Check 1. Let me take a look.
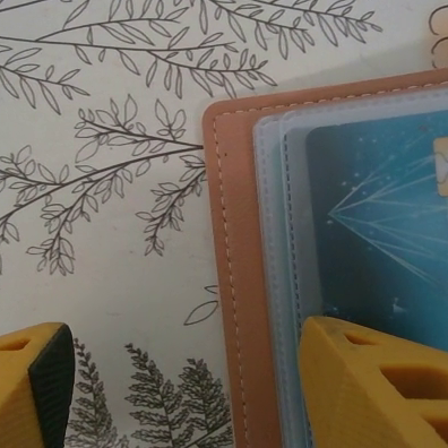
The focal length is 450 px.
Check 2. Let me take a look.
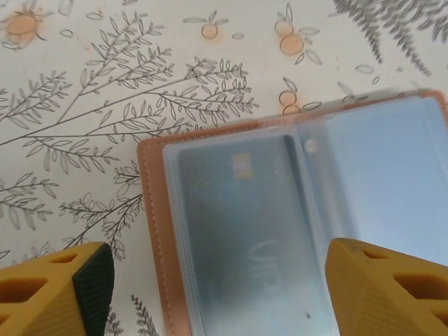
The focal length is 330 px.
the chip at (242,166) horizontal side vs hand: Right.
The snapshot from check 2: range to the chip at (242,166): 149 mm.
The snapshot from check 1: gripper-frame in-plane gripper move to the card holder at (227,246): 10 mm to the right / 13 mm up.
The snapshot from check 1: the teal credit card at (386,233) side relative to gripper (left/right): Right.
